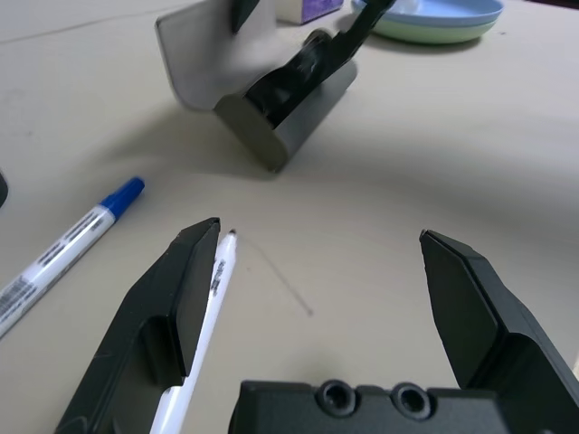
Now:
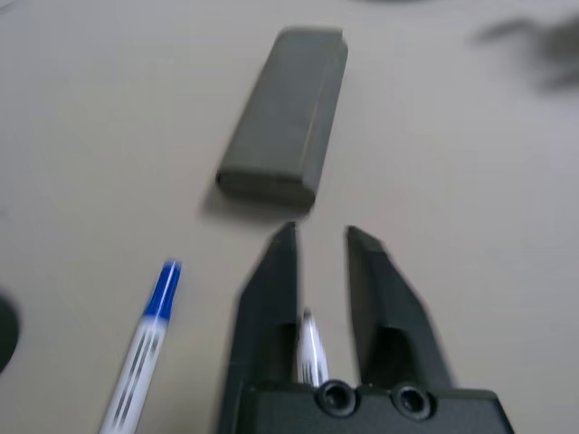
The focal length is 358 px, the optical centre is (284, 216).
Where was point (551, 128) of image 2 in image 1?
[521, 149]
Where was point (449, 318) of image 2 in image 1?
[370, 261]
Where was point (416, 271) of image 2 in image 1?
[353, 223]
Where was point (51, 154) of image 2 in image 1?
[88, 107]
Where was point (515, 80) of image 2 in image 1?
[498, 114]
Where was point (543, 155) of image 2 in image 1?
[506, 166]
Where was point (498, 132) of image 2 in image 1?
[468, 144]
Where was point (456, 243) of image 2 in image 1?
[398, 211]
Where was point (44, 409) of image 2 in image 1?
out of view
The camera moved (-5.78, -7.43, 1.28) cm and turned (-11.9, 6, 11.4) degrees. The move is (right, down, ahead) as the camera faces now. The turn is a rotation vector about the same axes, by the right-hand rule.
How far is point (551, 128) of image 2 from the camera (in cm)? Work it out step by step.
Same point in image 1: (521, 149)
Lens distortion: too large to triangulate
Estimated depth ≈ 25.0 cm
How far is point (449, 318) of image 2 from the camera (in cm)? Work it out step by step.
Same point in image 1: (370, 261)
Lens distortion: small
Without the rotation = (370, 261) rotated by (11.9, -6, -11.4) degrees = (331, 173)
Shift in y = 173 - 318 = -145 px
Pixels from centre = 173 - 216 = -43 px
Depth = (focal length * move down - pixels from centre * move ahead) / shift = (358 * (-7.43) - (-43) * 1.28) / (-145) = (-2659.94 - (-55.04)) / (-145) = -2604.9 / (-145) = 18.0 cm
